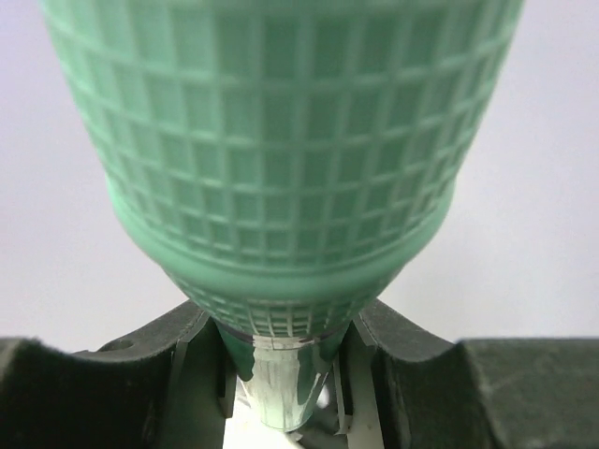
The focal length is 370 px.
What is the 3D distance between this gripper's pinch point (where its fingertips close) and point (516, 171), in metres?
0.259

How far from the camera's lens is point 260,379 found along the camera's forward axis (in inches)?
4.12

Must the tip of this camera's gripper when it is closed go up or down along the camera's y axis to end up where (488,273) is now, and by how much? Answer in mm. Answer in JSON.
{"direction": "down", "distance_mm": 22}

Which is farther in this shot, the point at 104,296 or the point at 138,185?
the point at 104,296

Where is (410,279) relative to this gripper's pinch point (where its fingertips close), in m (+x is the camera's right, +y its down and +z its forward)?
(0.111, 0.031, 0.205)

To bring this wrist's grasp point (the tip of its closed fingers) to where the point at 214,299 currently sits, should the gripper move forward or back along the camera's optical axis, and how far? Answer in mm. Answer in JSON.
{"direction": "back", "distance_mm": 83}

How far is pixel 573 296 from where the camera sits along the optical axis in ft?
0.961

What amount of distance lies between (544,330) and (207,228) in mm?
341

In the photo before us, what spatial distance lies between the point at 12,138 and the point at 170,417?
392 millimetres

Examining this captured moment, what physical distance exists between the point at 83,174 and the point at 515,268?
0.431m

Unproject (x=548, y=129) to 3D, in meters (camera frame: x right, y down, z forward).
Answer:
(0.207, -0.081, 0.304)

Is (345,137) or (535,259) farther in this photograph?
(535,259)

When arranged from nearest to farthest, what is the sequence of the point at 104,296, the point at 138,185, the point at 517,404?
1. the point at 517,404
2. the point at 138,185
3. the point at 104,296

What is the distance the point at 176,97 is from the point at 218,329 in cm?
7.0

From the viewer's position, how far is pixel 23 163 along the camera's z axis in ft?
1.141

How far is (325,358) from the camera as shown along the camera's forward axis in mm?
101

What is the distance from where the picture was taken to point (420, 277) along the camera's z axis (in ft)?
1.144

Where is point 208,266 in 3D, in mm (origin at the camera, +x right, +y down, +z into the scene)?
(-16, 7, 61)

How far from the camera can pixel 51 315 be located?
39.2 centimetres

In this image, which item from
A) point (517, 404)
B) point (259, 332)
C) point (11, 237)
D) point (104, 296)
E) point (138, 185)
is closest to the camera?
point (517, 404)

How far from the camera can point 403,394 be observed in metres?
0.053

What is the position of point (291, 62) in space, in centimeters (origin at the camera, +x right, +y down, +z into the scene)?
(-0.1, -1.7, 3.8)

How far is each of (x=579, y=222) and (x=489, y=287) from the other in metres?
0.088

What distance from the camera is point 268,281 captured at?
6.1cm

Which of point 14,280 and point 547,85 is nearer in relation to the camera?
point 547,85

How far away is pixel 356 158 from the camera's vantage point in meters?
0.047

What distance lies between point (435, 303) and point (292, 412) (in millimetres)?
251
